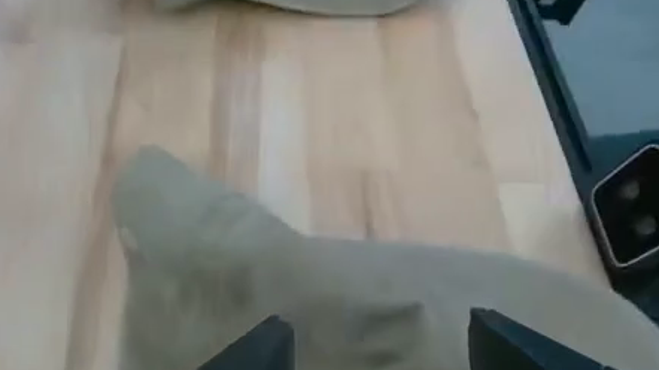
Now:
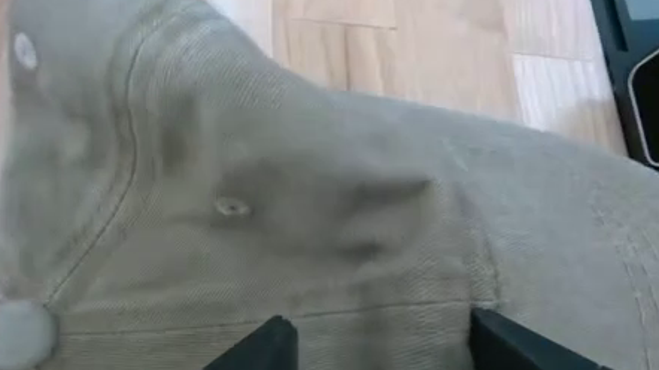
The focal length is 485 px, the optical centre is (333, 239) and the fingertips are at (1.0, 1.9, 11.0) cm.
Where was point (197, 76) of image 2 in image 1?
[250, 255]
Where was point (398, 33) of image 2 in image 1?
[405, 174]
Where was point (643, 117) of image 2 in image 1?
[605, 227]
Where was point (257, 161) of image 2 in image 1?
[295, 299]
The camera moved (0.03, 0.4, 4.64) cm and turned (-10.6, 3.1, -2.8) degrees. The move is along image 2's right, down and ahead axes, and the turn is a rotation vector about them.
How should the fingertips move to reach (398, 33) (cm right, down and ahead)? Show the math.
Same point in image 1: (405, 174)
Lens distortion: small
Without the rotation = (405, 174) rotated by (10.6, -3.1, 2.8) degrees = (386, 83)
Disparity in y = 83 − 33 = 50 px
Pixels from centre = 83 − 239 = -156 px
Depth = (focal length × move down − pixels from centre × move ahead) / disparity = (485 × 0.4 − (-156) × 4.64) / 50 = (194 − (-723.84)) / 50 = 917.84 / 50 = 18.4 cm
Right of the camera = (x − centre x) × depth / focal length = (398 − 333) × 18.4 / 485 = 2.5 cm
Down from the camera = (y − centre y) × depth / focal length = (33 − 239) × 18.4 / 485 = -7.8 cm
From the fingertips = (right, down, depth) − fingertips = (2.5, -7.8, 18.4) − (1.0, 1.9, 11.0) = (1.5, -9.7, 7.4) cm
Between the fingers? no
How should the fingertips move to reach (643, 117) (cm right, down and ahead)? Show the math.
Same point in image 1: (605, 227)
Lens distortion: small
Without the rotation = (605, 227) rotated by (10.6, -3.1, 2.8) degrees = (579, 150)
Disparity in x = 579 − 643 = -64 px
Pixels from centre = 579 − 333 = 246 px
Depth = (focal length × move right − pixels from centre × move ahead) / disparity = (485 × 0.03 − 246 × 4.64) / (-64) = (14.55 − 1141.44) / (-64) = -1126.89 / (-64) = 17.6 cm
Right of the camera ≈ 11.4 cm
Down from the camera ≈ -4.5 cm
From the fingertips = (right, down, depth) − fingertips = (11.4, -4.5, 17.6) − (1.0, 1.9, 11.0) = (10.4, -6.4, 6.6) cm
Between the fingers? no
